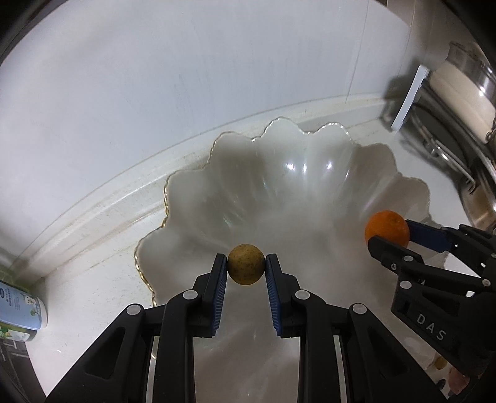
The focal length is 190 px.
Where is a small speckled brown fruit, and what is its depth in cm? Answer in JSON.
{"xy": [245, 259], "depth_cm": 11.5}
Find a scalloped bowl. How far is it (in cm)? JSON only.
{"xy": [298, 195], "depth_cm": 20.2}
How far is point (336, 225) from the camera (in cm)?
18.9
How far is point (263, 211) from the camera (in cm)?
19.6
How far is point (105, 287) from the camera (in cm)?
16.7
